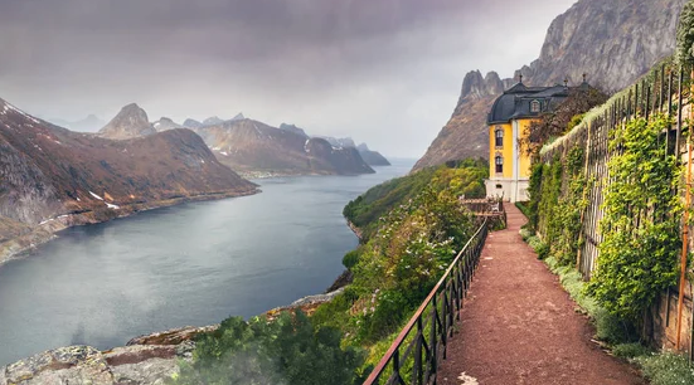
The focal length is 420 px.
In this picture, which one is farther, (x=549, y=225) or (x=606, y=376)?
(x=549, y=225)

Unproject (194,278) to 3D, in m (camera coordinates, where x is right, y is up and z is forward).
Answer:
(-17.37, -9.86, 48.84)

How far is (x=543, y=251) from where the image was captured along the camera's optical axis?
14.7 metres

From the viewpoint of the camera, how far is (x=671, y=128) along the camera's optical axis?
6085 millimetres

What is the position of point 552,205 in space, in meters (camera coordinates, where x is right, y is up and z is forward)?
(7.19, -0.46, 14.67)

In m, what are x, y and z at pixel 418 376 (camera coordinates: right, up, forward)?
(0.93, -2.37, 5.42)

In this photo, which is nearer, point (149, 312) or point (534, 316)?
point (534, 316)

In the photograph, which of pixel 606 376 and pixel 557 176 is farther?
pixel 557 176

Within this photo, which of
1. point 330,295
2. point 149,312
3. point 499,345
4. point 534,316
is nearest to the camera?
point 499,345

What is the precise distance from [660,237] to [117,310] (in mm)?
44199

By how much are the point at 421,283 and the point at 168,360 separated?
11670 millimetres

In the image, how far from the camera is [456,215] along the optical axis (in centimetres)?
1762

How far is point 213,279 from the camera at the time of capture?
4822cm

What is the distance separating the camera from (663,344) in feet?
20.5

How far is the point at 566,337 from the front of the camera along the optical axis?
7640 mm

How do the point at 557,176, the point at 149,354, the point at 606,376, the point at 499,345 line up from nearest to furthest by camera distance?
the point at 606,376 → the point at 499,345 → the point at 557,176 → the point at 149,354

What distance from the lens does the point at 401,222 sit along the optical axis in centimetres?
1773

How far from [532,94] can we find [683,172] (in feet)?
121

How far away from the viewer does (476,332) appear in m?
8.18

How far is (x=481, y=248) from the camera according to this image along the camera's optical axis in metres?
16.9

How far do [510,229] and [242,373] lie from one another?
71.5 feet

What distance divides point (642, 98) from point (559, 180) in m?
7.35

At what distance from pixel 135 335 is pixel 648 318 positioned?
36.4 meters
